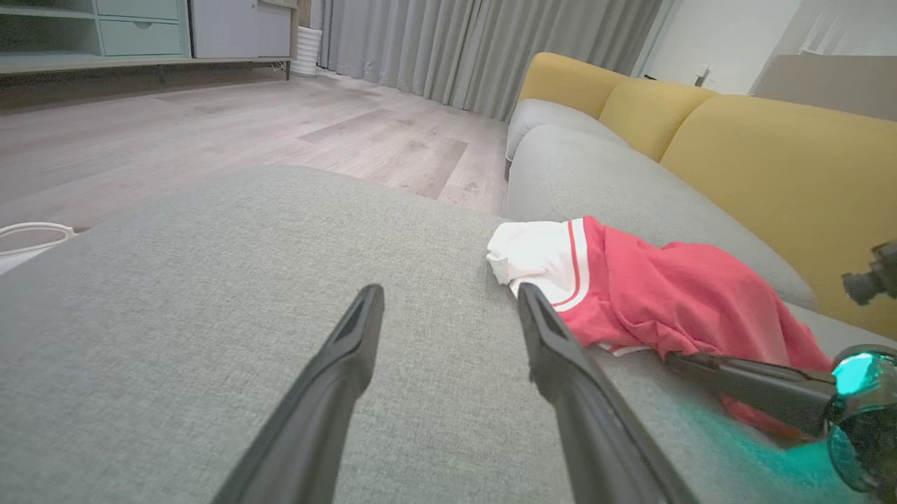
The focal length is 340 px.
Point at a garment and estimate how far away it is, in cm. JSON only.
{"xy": [674, 298], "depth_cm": 23.2}
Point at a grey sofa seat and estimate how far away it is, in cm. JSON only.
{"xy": [580, 176], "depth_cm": 79.2}
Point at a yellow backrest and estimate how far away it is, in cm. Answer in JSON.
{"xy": [792, 163], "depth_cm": 82.2}
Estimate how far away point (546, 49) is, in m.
3.040
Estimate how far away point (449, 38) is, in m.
3.106
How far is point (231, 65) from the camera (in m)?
2.417
